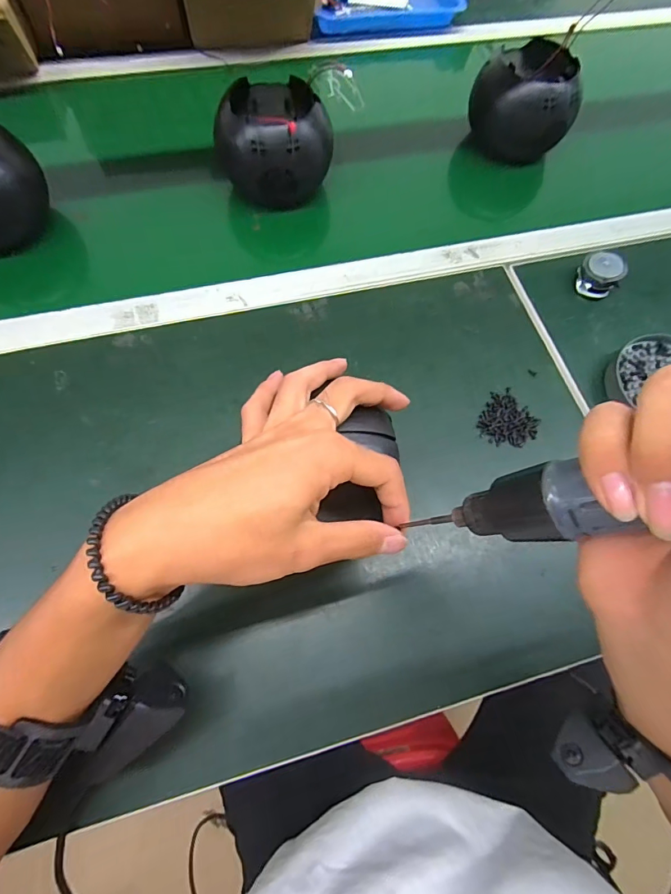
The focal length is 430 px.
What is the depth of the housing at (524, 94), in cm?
55.7
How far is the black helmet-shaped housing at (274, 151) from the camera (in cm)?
49.5
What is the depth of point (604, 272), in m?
0.468
